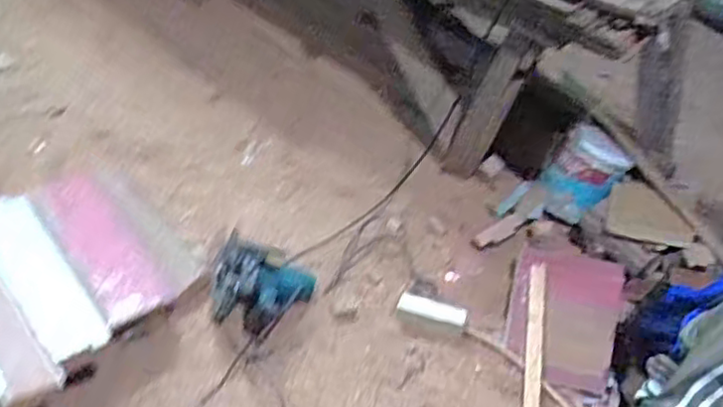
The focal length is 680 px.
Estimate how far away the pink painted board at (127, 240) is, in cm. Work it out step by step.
Opposite edges: (81, 173), (167, 304)
True size ~ 35.6 cm
Size in pixels = sqrt((167 - 81)**2 + (304 - 173)**2) = 157 px
Distance = focal length * true size / size in pixels = 680 * 35.6 / 157 = 154.2 cm
